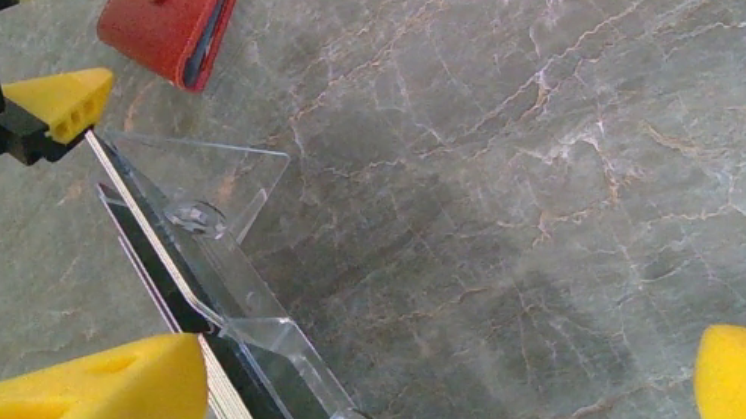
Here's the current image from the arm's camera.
What lateral correction lines the TCP up with the small red folding wallet @ (164, 17)? Tell me briefly.
About 17.1cm to the left.
